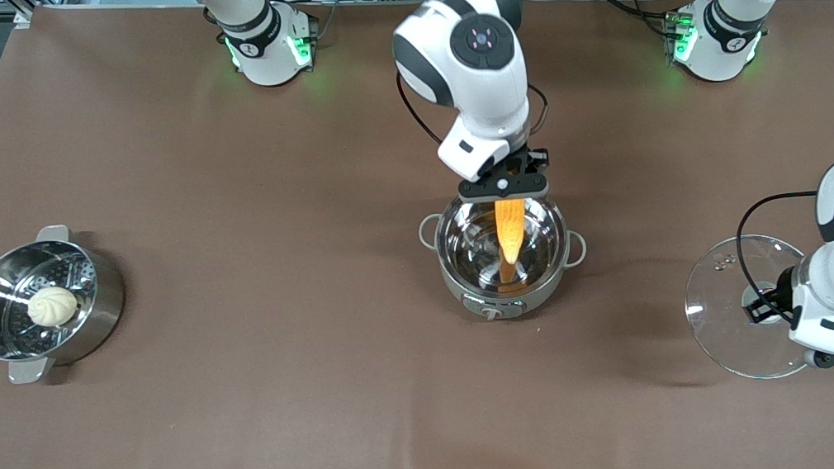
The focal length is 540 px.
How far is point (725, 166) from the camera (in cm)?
118.3
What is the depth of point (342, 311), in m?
1.092
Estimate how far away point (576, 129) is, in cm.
122.2
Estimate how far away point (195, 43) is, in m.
1.324
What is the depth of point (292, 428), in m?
1.013
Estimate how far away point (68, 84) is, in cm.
128.9
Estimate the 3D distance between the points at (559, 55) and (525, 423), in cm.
83.2
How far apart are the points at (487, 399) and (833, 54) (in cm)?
113.5
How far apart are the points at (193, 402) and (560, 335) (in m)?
0.710
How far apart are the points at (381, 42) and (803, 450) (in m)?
1.239
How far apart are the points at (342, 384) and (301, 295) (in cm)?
20.2
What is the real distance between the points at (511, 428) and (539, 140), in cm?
61.5
